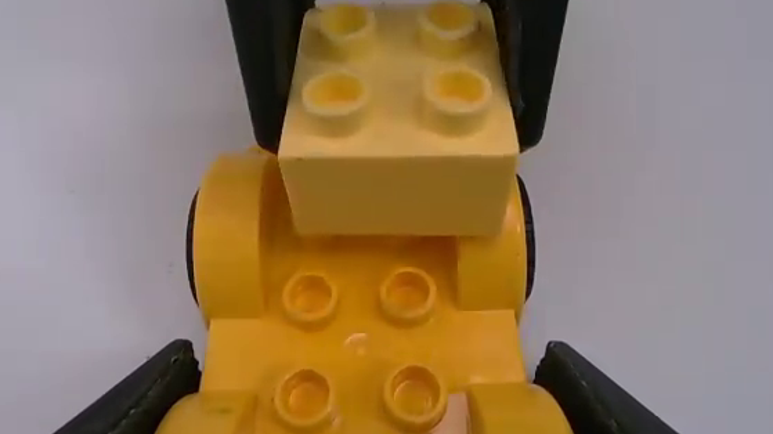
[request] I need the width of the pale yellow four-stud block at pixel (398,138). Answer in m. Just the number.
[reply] 0.033
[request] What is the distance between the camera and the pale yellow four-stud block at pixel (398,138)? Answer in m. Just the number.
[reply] 0.076
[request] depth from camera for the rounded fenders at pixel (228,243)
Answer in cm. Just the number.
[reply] 9.0
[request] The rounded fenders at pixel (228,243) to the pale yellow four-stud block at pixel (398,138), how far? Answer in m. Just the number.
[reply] 0.035
